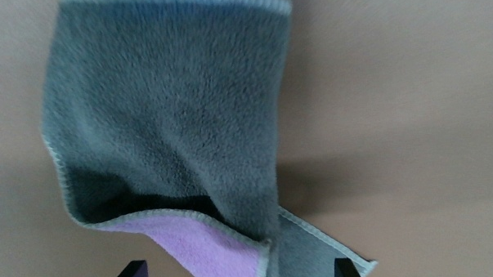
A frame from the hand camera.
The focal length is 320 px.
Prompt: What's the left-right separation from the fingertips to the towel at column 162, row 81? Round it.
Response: left: 4 cm

